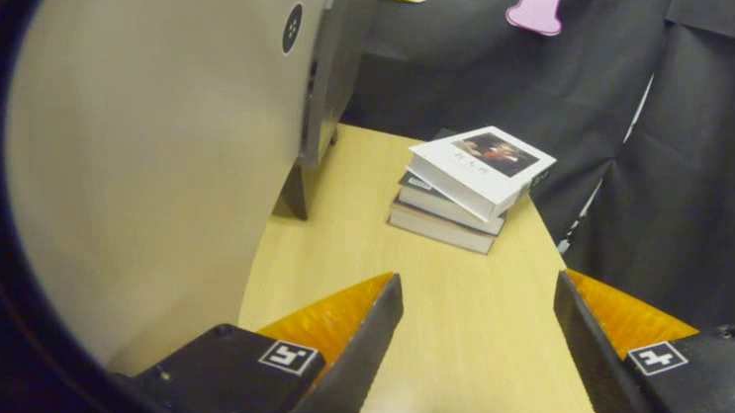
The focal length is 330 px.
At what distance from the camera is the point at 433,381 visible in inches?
11.31

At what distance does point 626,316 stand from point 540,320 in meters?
0.317

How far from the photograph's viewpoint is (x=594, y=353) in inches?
3.05

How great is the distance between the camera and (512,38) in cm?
61.9

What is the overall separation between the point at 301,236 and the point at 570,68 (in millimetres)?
791

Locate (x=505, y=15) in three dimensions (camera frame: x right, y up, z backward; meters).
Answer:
(0.304, 0.526, -0.587)

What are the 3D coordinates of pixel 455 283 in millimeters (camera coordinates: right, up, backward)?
(110, -118, -404)

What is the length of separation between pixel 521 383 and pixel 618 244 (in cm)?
75.9

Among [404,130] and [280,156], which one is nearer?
[280,156]

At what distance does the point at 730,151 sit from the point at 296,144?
879mm

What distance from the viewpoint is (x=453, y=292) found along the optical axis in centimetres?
39.0

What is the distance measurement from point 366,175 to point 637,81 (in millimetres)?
828

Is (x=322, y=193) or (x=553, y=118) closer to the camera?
(x=322, y=193)

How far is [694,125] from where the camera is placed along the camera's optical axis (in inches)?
17.74

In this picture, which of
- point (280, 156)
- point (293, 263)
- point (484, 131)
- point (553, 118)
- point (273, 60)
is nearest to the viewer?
point (273, 60)

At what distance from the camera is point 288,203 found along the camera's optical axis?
19.10 inches

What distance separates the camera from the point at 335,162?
0.614 metres

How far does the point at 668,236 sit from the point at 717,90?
0.472 metres

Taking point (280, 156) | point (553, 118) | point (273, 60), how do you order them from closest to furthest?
point (273, 60)
point (280, 156)
point (553, 118)

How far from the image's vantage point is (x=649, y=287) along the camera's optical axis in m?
0.605

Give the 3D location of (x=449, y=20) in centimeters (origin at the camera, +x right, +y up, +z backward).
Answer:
(16.4, 49.7, -61.6)

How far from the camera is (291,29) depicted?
0.204m

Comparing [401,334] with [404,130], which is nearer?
[401,334]
